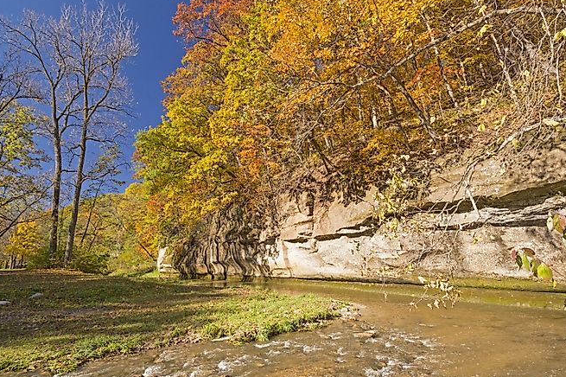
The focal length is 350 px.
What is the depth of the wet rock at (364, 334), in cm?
577.7
